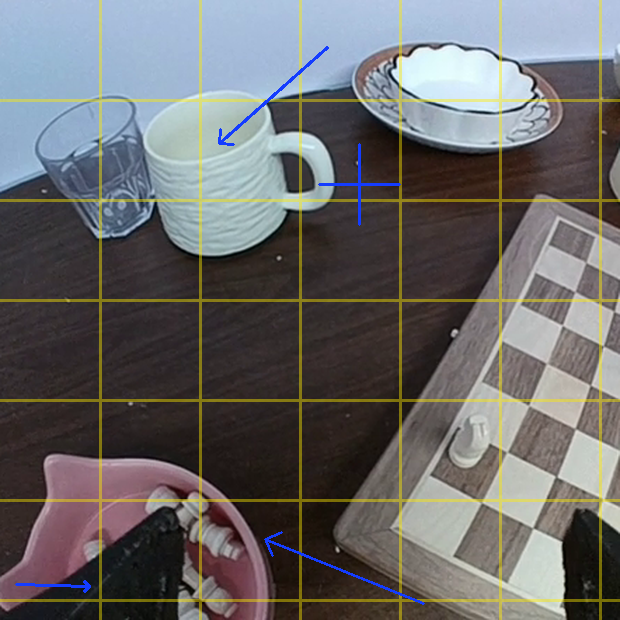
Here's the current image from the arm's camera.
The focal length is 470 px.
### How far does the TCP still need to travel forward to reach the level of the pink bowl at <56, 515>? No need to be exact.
59 mm

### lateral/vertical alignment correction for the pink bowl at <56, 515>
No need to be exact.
Left: 161 mm / down: 91 mm

